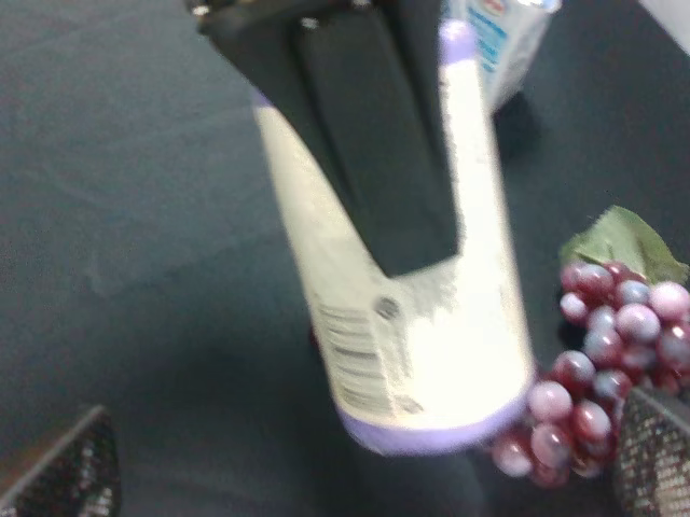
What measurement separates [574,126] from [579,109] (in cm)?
1.7

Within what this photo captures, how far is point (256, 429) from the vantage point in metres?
0.36

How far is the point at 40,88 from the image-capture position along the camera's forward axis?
446 mm

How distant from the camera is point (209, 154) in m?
0.44

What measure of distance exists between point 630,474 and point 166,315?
308 millimetres

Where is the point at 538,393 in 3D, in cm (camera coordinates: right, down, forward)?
(9.3, 6.2, 30.9)

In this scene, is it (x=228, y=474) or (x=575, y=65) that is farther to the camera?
(x=575, y=65)

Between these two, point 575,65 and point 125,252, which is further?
point 575,65

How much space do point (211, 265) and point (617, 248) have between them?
24.0 centimetres

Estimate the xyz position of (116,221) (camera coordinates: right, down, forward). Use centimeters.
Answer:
(-14.2, -2.6, 41.1)

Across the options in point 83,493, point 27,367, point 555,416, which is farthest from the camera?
point 27,367

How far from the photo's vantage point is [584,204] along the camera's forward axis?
1.415 feet

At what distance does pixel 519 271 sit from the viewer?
0.41 m

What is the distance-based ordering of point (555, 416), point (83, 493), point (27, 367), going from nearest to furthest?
point (83, 493), point (555, 416), point (27, 367)

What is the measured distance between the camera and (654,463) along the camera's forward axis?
0.11 m

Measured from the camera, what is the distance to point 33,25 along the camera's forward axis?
0.47 m

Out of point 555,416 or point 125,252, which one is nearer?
point 555,416

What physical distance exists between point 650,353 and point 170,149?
313 millimetres

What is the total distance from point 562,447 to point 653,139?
0.879 feet

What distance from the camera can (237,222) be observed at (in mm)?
418

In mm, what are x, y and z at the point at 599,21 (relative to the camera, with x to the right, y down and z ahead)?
(199, -187, 507)

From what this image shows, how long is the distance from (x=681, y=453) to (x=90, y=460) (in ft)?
0.31

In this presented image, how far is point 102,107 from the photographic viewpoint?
44.5 centimetres
